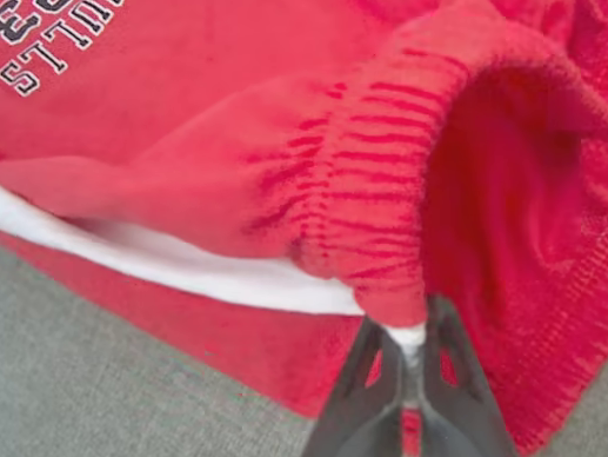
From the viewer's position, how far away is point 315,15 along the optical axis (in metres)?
0.18

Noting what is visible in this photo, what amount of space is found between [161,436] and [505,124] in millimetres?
116

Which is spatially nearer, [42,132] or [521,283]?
[521,283]

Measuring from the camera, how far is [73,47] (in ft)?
0.75

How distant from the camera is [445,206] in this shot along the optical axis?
12.8 centimetres

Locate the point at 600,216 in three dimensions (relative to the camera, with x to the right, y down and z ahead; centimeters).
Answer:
(6.7, -0.3, 12.1)

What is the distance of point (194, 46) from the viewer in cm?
20.3

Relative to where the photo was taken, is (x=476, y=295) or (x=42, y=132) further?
(x=42, y=132)

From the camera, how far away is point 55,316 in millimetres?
186

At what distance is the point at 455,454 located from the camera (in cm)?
6.6

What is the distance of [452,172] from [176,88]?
104 mm

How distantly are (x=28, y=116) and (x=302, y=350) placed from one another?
5.51 inches

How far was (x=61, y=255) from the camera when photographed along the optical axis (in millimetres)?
188

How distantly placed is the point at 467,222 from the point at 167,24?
13.7cm

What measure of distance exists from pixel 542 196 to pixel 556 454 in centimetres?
5.8

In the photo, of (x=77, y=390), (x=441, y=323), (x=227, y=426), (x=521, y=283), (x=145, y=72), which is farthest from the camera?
(x=145, y=72)

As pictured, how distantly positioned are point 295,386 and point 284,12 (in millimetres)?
117

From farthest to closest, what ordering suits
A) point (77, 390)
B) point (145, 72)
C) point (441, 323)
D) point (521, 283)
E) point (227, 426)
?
1. point (145, 72)
2. point (77, 390)
3. point (227, 426)
4. point (521, 283)
5. point (441, 323)

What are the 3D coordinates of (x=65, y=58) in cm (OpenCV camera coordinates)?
(-8.4, -6.1, 22.9)

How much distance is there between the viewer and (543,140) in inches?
5.12

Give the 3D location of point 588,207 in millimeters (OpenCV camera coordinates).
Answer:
(65, -5, 123)

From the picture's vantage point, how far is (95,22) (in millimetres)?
231
